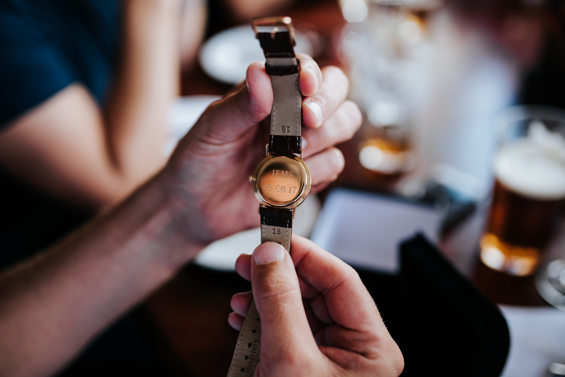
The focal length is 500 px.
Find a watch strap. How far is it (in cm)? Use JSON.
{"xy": [283, 90], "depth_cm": 29.9}
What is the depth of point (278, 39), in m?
0.269
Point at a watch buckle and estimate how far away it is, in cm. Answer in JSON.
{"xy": [275, 24], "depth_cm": 26.2}
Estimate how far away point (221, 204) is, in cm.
44.6
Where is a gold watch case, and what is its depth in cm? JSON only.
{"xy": [281, 181], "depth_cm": 29.8}
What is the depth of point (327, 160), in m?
0.412
